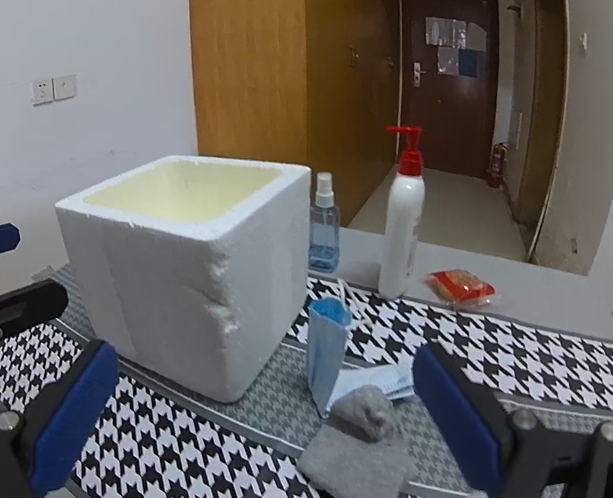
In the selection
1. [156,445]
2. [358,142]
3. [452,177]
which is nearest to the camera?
[156,445]

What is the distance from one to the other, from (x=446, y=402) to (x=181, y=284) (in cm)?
18.8

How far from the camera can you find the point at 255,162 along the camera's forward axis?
1.181ft

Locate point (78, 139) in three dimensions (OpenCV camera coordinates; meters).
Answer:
(-0.805, -0.394, 1.051)

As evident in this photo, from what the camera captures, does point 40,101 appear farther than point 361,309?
Yes

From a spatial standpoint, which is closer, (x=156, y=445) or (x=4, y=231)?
(x=4, y=231)

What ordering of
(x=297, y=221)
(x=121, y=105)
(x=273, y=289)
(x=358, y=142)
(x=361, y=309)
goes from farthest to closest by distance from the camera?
1. (x=358, y=142)
2. (x=121, y=105)
3. (x=361, y=309)
4. (x=297, y=221)
5. (x=273, y=289)

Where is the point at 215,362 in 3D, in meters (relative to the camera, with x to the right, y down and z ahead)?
(-0.067, 0.086, 0.256)

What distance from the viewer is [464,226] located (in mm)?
2441

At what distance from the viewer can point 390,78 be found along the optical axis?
3.00 metres

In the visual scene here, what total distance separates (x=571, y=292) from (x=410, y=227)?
30.1 centimetres

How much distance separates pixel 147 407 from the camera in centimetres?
27.1

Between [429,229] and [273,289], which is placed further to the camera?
[429,229]

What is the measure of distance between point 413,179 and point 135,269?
28.9 centimetres

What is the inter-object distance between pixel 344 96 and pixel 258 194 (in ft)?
5.76

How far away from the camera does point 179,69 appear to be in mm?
1424

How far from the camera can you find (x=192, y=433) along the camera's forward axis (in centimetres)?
25.3

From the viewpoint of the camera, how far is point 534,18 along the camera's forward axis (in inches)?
73.88

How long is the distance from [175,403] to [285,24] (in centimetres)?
143.3

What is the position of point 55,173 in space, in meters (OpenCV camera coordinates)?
(-0.856, -0.261, 0.997)

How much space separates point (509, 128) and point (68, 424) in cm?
389.0

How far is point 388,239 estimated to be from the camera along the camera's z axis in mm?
396

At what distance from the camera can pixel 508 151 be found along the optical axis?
3041mm
